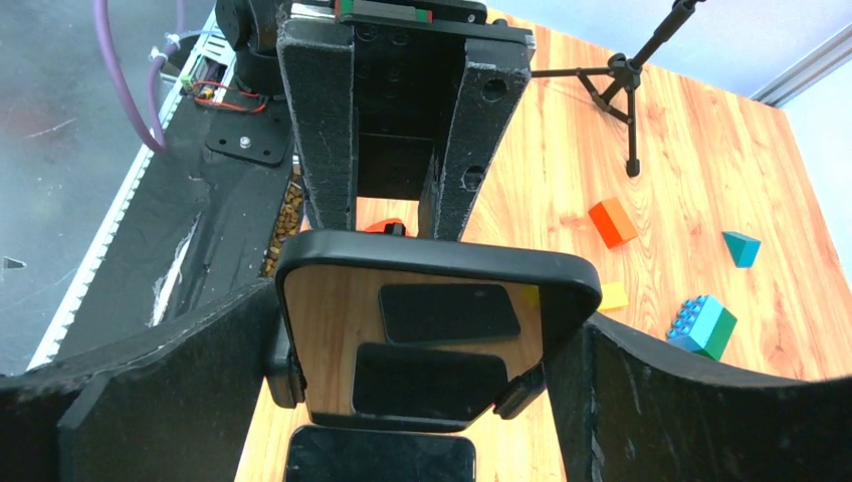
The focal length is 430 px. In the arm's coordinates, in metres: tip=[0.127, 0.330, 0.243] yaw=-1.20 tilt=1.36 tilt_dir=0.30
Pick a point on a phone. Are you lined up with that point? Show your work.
Phone: at (456, 311)
Where the gripper would land, going straight down: (329, 384)
Gap right in the image ≈ 0.000 m
Gap up in the image ≈ -0.022 m (measured in the arm's xy plane; from this camera angle, the point appears above the landing spot)
Image right, in the arm's axes = (cos(yaw), sin(yaw)) = (cos(-1.20), sin(-1.20)) = (0.362, -0.932)
Image up, in the arm's axes = (-sin(yaw), cos(yaw)) = (0.932, 0.362)
Move = gap right × image right + gap up × image up = 0.000 × (0.362, -0.932) + (-0.022) × (0.932, 0.362) = (-0.021, -0.008) m
Target = tip + move = (0.127, 0.330) + (-0.021, -0.008) = (0.106, 0.322) m
Distance to move = √((-0.021)² + (-0.008)²) = 0.022 m
Lined up (within 0.02 m)? 0.022 ≥ 0.02, so no
